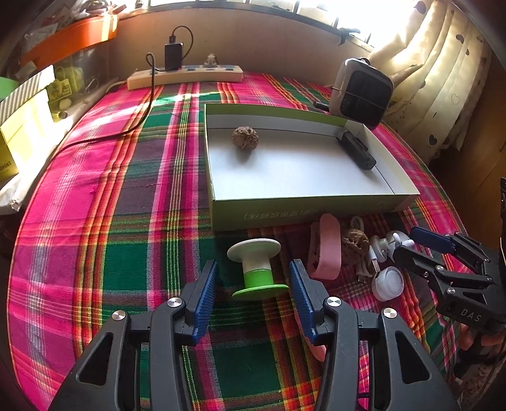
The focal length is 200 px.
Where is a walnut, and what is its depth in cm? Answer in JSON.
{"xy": [245, 138], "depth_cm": 18.1}
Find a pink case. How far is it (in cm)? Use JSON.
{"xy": [327, 250], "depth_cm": 12.4}
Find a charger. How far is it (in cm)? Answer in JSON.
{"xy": [173, 56], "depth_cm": 27.8}
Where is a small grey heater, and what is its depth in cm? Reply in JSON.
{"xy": [362, 93], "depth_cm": 25.8}
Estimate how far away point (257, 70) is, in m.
0.459
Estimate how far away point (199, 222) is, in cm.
14.4
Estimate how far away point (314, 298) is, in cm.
8.0
